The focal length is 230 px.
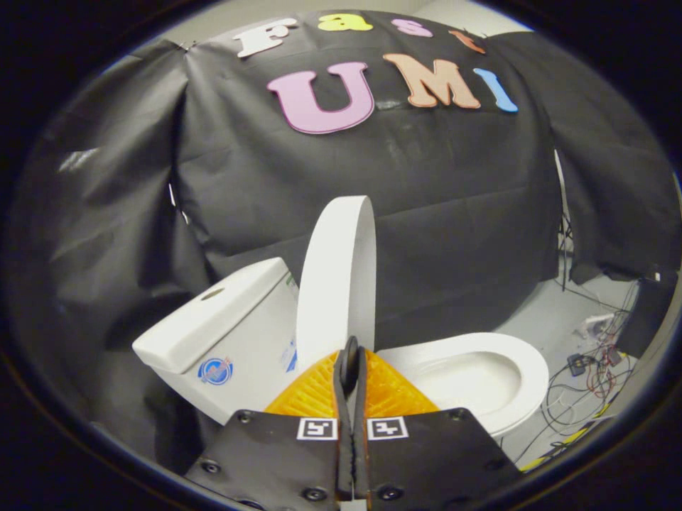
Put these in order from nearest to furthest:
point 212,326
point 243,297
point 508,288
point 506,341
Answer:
point 212,326 → point 243,297 → point 506,341 → point 508,288

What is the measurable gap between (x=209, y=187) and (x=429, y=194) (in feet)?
2.13

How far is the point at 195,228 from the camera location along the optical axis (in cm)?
58.8

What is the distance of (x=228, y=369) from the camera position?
217 mm

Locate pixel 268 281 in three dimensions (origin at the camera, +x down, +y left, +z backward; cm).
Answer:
(4.8, 12.1, -36.9)

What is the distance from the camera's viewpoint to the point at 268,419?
0.06m

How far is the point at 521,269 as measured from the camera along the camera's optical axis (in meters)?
0.74

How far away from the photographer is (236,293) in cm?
28.9

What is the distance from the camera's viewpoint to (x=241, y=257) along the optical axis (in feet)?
2.07

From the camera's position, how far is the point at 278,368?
0.963 feet

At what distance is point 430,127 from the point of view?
0.58 m

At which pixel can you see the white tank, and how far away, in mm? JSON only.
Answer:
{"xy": [226, 333], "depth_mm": 238}

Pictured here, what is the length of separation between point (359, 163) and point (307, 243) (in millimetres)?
297

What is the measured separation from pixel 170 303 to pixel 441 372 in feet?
2.00

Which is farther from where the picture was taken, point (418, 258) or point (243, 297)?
point (418, 258)

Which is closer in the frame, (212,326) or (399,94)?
(212,326)

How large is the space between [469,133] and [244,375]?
922mm

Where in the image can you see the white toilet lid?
[337, 277]

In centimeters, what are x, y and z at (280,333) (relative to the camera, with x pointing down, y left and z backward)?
(13.9, 9.7, -33.7)
